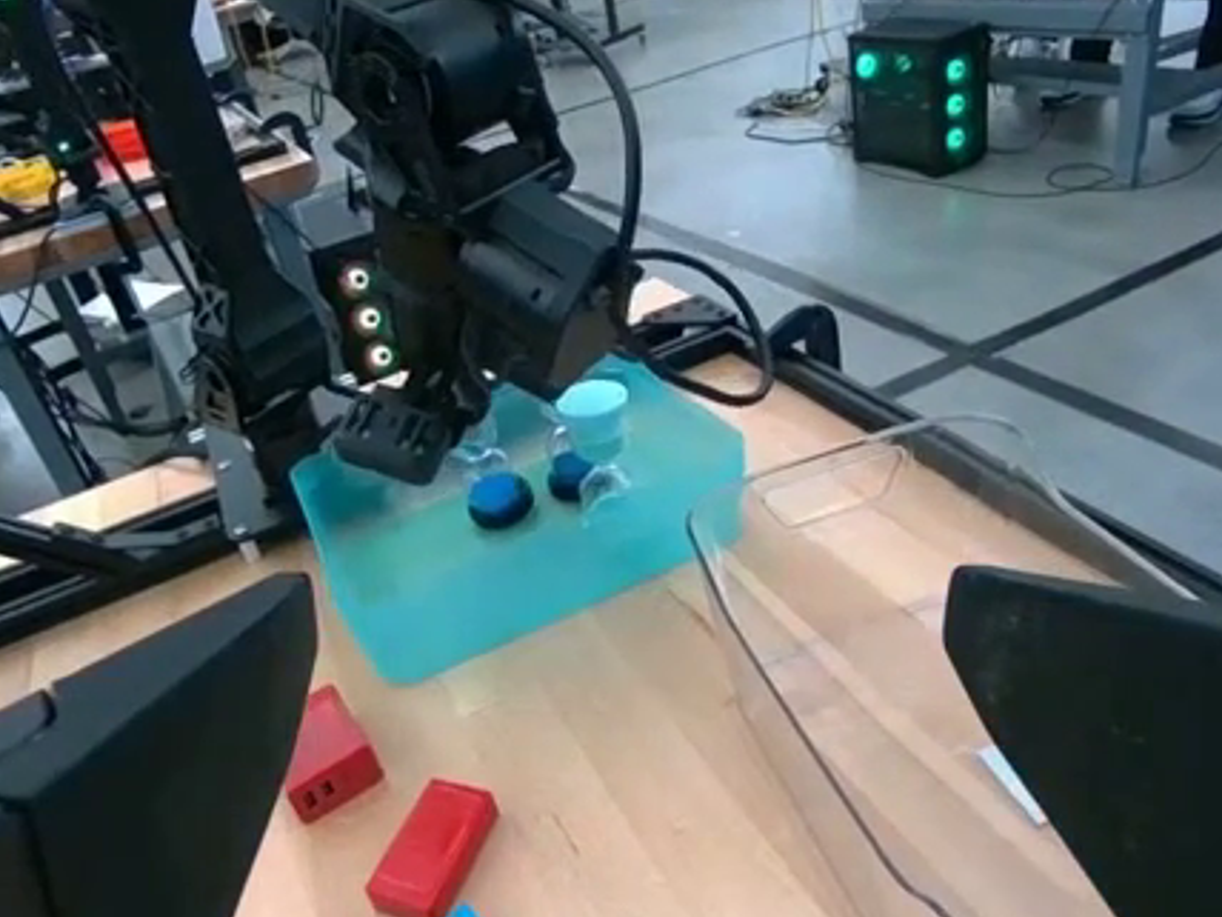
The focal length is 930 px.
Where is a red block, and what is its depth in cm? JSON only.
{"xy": [423, 869], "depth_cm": 40.5}
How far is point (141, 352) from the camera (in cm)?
276.0
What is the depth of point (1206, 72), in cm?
303.2
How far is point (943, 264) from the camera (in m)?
2.76
